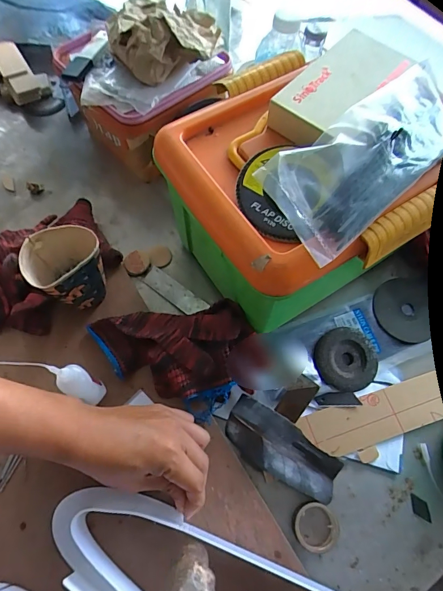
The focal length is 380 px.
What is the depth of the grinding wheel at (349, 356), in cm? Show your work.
Edge pixels: (312, 358), (378, 359)
Real size ≈ 8.0 cm
Apparent size = √((378 - 312)² + (359 - 358)²) = 66 px
Distance = focal length × real size / apparent size = 380 × 8.0 / 66 = 46.1 cm
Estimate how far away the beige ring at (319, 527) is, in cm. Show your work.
Edge pixels: (316, 502), (316, 554)
Real size ≈ 5.3 cm
Apparent size = 554 - 502 = 52 px
Distance = focal length × real size / apparent size = 380 × 5.3 / 52 = 38.7 cm
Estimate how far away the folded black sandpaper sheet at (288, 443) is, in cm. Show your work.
Edge pixels: (228, 415), (333, 485)
Real size ≈ 13.6 cm
Apparent size = √((333 - 228)² + (485 - 415)²) = 126 px
Distance = focal length × real size / apparent size = 380 × 13.6 / 126 = 41.0 cm
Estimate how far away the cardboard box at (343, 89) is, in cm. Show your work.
Edge pixels: (277, 133), (387, 45)
Real size ≈ 13.4 cm
Apparent size = √((387 - 277)² + (133 - 45)²) = 141 px
Distance = focal length × real size / apparent size = 380 × 13.4 / 141 = 36.1 cm
